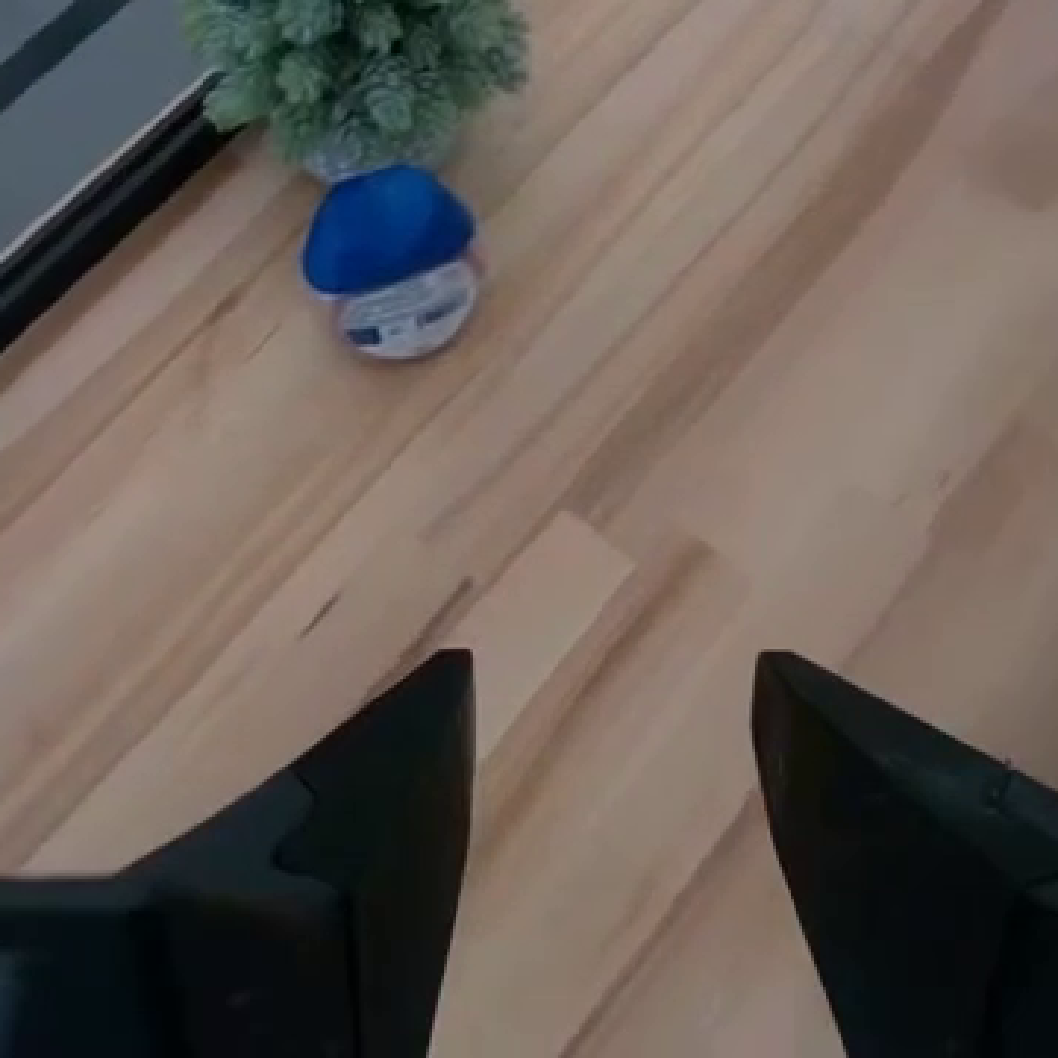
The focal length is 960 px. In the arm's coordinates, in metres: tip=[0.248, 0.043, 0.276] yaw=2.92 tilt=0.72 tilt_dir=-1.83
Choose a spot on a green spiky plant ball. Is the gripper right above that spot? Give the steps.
Green spiky plant ball: at (365, 74)
Going straight down, the gripper lands at: (545, 848)
Offset right in the picture ≈ -0.075 m
Offset up in the picture ≈ 0.282 m
Picture right, in the arm's axes = (cos(yaw), sin(yaw)) = (cos(2.92), sin(2.92)) = (-0.976, 0.220)
Picture up, in the arm's axes = (-sin(yaw), cos(yaw)) = (-0.220, -0.976)
Move = offset right × picture right + offset up × picture up = -0.075 × (-0.976, 0.220) + 0.282 × (-0.220, -0.976) = (0.011, -0.292) m
New position = tip + move = (0.248, 0.043) + (0.011, -0.292) = (0.259, -0.249) m
Distance to move = √(0.011² + (-0.292)²) = 0.292 m
Lined up (within 0.02 m)? 0.292 ≥ 0.02, so no
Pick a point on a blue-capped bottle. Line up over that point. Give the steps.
Blue-capped bottle: at (392, 268)
Going straight down, the gripper lands at: (545, 848)
Offset right in the picture ≈ -0.063 m
Offset up in the picture ≈ 0.210 m
Picture right, in the arm's axes = (cos(yaw), sin(yaw)) = (cos(2.92), sin(2.92)) = (-0.976, 0.220)
Picture up, in the arm's axes = (-sin(yaw), cos(yaw)) = (-0.220, -0.976)
Move = offset right × picture right + offset up × picture up = -0.063 × (-0.976, 0.220) + 0.210 × (-0.220, -0.976) = (0.015, -0.219) m
New position = tip + move = (0.248, 0.043) + (0.015, -0.219) = (0.263, -0.176) m
Distance to move = √(0.015² + (-0.219)²) = 0.220 m
Lined up before the move (within 0.02 m)? 0.220 ≥ 0.02, so no
